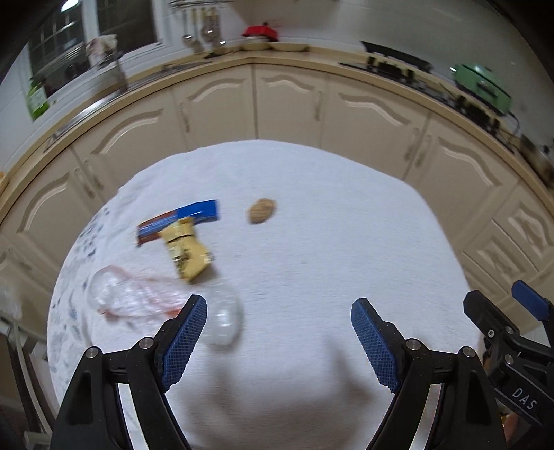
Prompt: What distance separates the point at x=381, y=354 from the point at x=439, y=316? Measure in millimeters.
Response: 168 mm

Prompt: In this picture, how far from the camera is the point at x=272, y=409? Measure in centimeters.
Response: 13.6 cm

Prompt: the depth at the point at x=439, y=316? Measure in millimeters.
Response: 176 mm

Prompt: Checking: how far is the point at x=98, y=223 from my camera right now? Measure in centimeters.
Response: 25.9 cm

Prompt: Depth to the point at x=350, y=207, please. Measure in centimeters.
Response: 26.7 cm

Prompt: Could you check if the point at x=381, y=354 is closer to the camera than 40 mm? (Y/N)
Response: N

